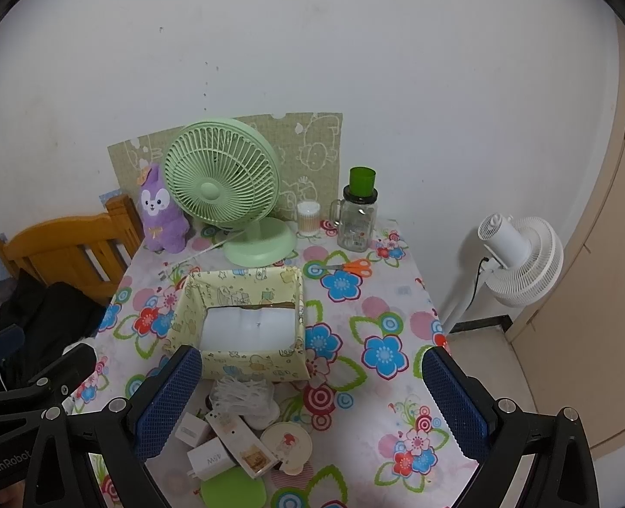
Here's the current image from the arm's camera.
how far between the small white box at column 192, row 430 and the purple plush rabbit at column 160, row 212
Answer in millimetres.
It's about 479 mm.
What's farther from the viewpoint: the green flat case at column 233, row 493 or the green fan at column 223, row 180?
The green fan, it's more distant.
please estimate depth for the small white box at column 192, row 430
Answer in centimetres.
It's roughly 29 cm from the lens.
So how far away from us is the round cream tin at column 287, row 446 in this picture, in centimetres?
29 cm.
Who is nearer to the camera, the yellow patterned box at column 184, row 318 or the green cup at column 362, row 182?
The yellow patterned box is closest.
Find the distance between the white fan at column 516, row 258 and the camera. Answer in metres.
Approximately 0.58 m.
